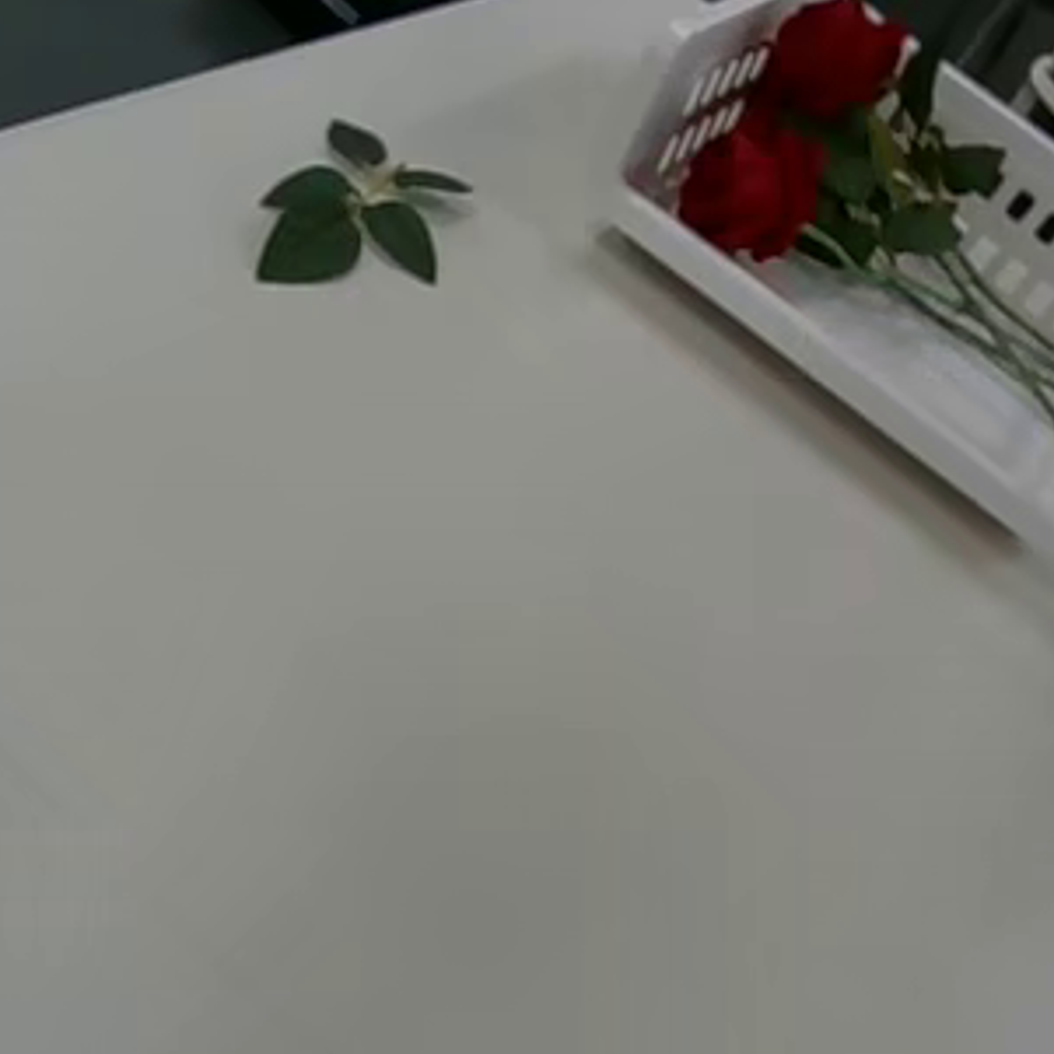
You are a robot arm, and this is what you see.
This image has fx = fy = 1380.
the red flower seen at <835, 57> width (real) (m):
0.07
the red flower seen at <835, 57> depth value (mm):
805
